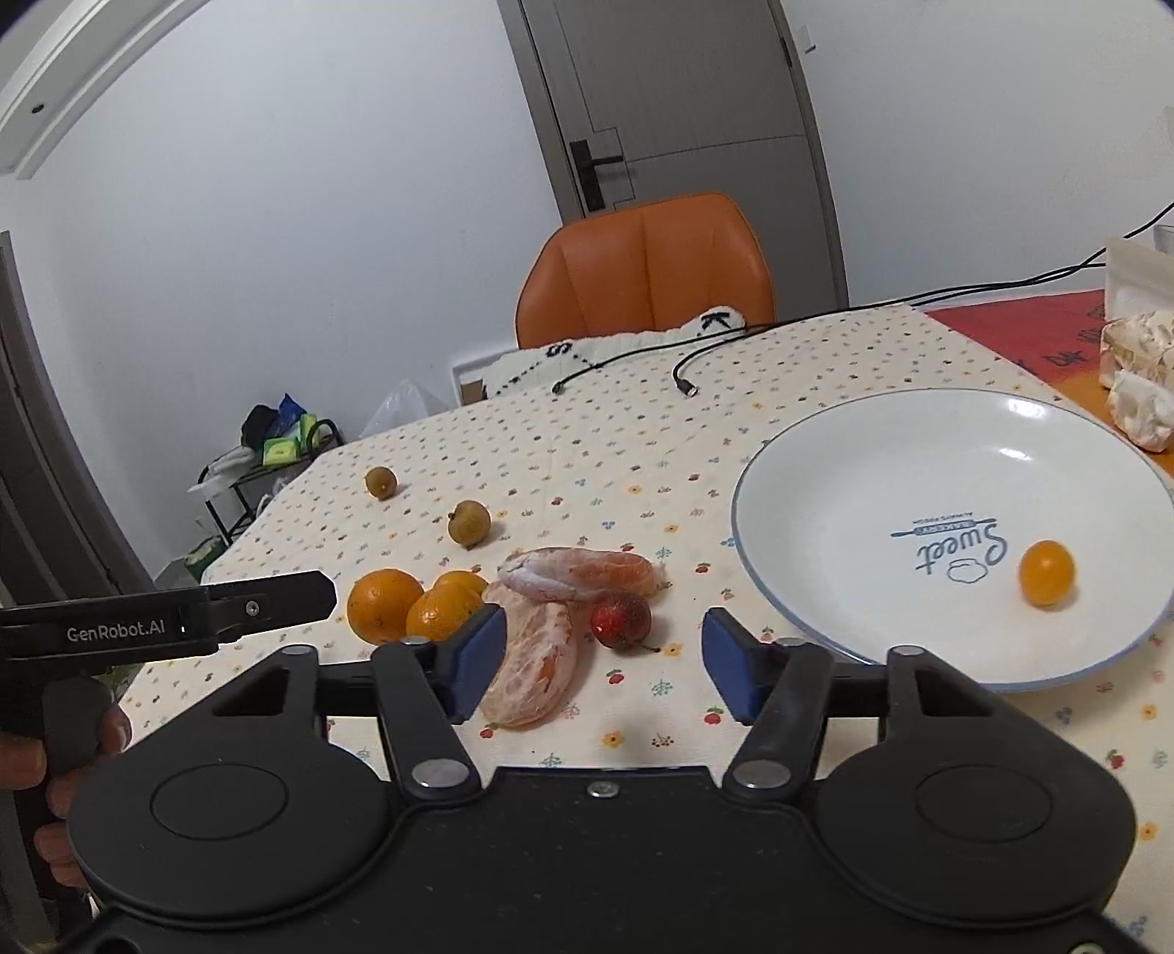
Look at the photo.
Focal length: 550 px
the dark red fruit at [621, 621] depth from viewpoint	21.8cm
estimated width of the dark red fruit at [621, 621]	2.5cm
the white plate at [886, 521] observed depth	24.2cm
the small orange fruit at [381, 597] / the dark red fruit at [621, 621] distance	12.1cm
